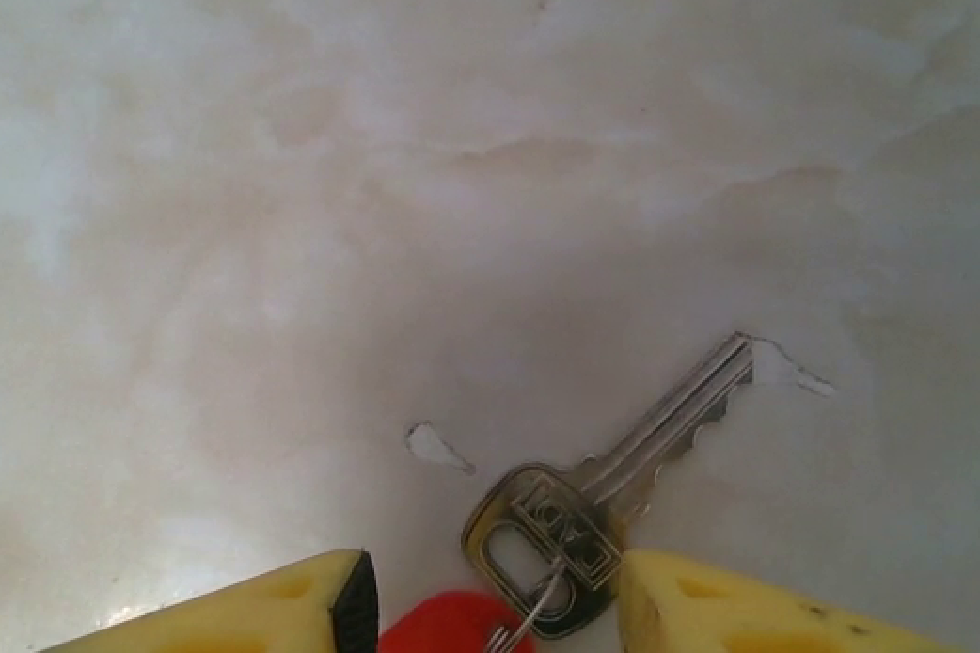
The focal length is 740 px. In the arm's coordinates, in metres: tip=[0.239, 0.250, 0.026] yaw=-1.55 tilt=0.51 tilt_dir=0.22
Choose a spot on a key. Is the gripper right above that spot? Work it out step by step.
Key: at (600, 492)
Spot straight below the gripper: (508, 548)
Offset right in the image: about 0.014 m
Offset up in the image: about 0.008 m
Image right, in the arm's axes = (cos(yaw), sin(yaw)) = (cos(-1.55), sin(-1.55)) = (0.021, -1.000)
Image up, in the arm's axes = (-sin(yaw), cos(yaw)) = (1.000, 0.021)
Move = offset right * image right + offset up * image up = 0.014 * (0.021, -1.000) + 0.008 * (1.000, 0.021) = (0.008, -0.014) m
New position = tip + move = (0.239, 0.250) + (0.008, -0.014) = (0.247, 0.236) m
Distance to move = sqrt(0.008^2 + (-0.014)^2) = 0.016 m
Lined up (within 0.02 m)? 0.016 < 0.02, so yes
